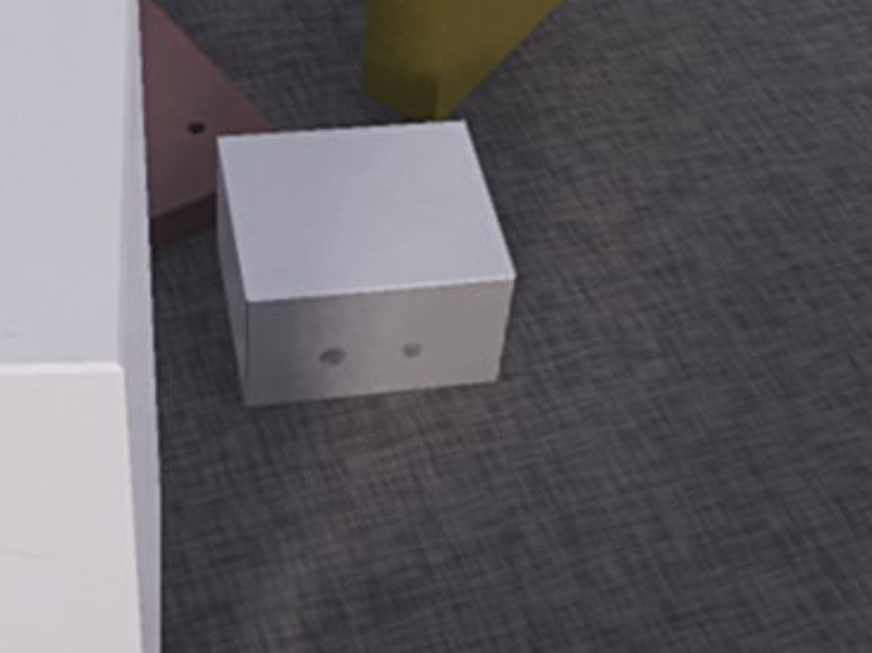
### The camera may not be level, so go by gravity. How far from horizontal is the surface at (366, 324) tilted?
90°

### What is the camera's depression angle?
47°

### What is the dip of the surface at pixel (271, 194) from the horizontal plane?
0°

